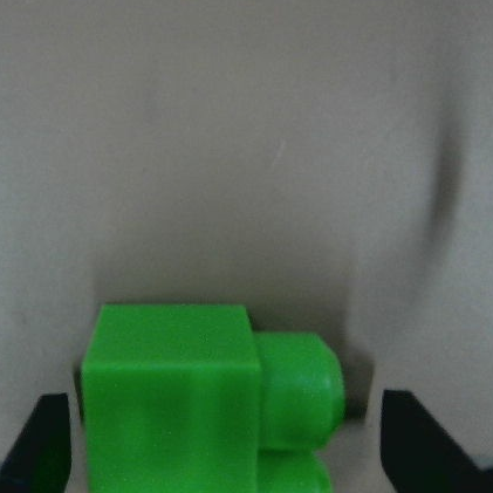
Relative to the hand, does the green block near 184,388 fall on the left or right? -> Left.
